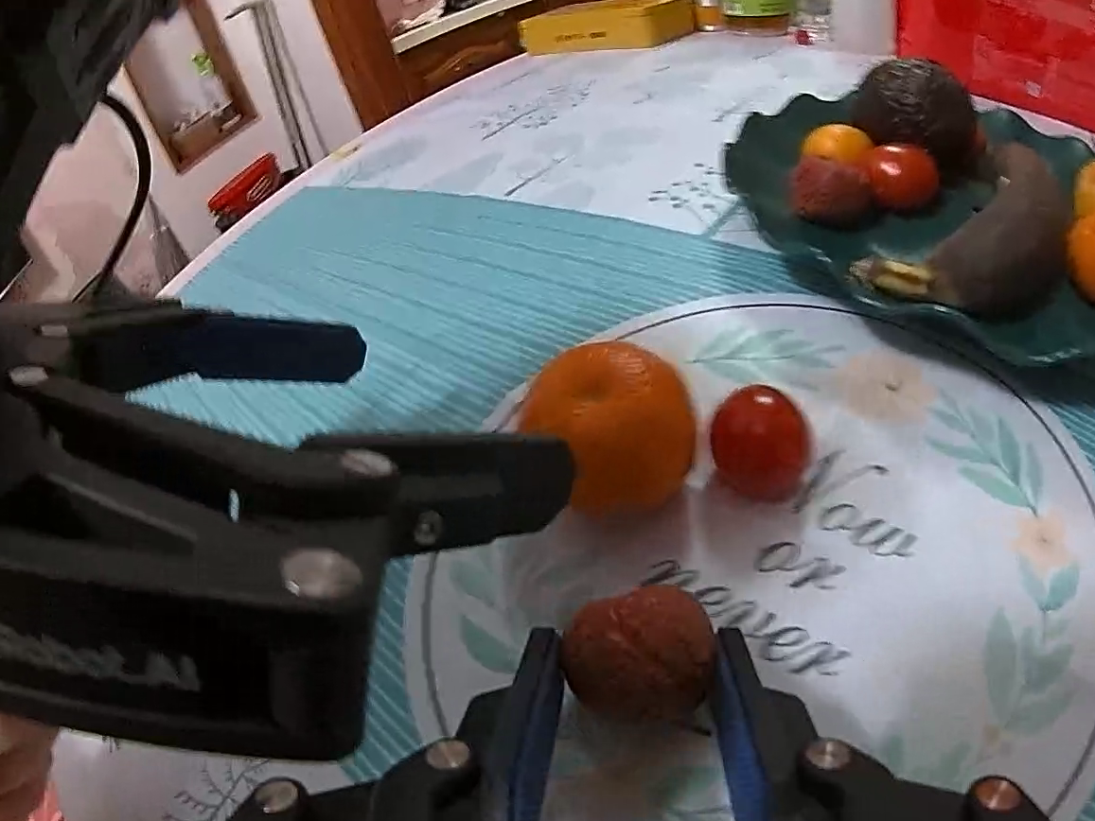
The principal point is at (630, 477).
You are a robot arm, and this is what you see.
I need the 3D location of the brownish-red lychee in the camera's coordinate frame (x right, y down, z forward). What is it in cm? Answer: [0.1, 3.2, 10.6]
